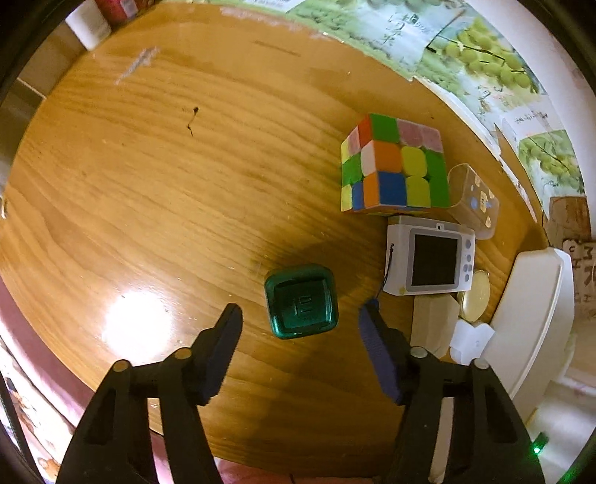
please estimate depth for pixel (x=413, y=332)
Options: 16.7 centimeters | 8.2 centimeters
16.7 centimeters
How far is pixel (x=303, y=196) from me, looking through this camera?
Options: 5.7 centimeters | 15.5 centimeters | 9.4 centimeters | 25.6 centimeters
15.5 centimeters
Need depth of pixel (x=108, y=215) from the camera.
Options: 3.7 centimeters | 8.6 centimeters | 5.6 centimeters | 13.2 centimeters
13.2 centimeters
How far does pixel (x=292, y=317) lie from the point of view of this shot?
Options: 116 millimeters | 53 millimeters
116 millimeters
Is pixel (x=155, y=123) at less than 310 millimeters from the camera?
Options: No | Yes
Yes
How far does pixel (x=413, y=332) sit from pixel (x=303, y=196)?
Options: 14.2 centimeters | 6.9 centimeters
14.2 centimeters
